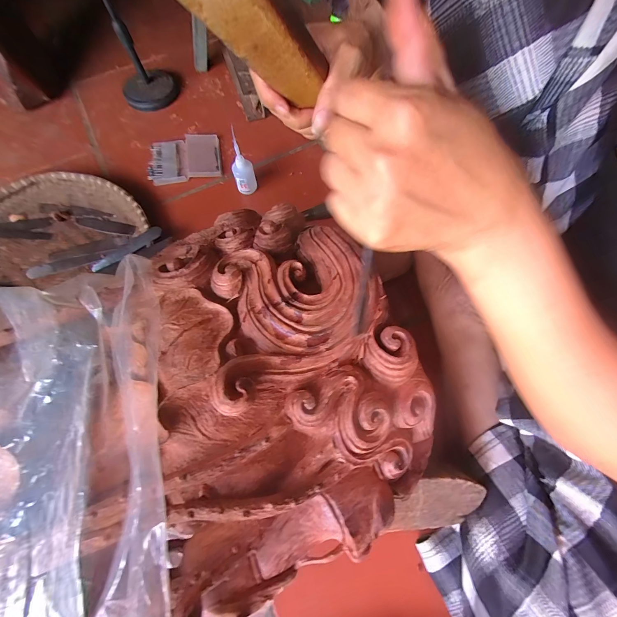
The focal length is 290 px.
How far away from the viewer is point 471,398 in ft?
1.177

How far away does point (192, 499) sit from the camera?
18.2 centimetres

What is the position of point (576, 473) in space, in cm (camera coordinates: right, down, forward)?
(24.3, 15.0, 26.2)

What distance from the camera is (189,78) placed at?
63.7 centimetres

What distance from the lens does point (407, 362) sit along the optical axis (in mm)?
228

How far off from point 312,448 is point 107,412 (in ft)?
0.511

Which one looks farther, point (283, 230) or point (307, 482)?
point (283, 230)

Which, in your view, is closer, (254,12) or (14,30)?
(254,12)

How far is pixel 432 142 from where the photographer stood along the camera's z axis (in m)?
0.123

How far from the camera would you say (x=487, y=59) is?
0.183 meters

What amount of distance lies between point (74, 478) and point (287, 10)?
0.971 metres

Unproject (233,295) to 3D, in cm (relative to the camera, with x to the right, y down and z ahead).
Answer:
(-6.0, -1.0, 23.1)

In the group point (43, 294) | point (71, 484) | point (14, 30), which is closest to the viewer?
point (71, 484)

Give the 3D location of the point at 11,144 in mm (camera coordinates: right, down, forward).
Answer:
(-574, -316, 557)

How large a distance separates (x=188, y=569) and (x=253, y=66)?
1.112 ft

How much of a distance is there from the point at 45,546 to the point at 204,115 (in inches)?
27.53

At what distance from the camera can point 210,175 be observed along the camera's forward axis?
1.784ft

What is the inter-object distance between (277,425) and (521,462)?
10.58 inches

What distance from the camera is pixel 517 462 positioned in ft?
0.968

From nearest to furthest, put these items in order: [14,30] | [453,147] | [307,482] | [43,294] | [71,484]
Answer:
[453,147], [71,484], [307,482], [43,294], [14,30]

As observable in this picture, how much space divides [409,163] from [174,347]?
0.191m

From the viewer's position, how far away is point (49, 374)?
0.626 feet

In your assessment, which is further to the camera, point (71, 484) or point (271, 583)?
point (271, 583)
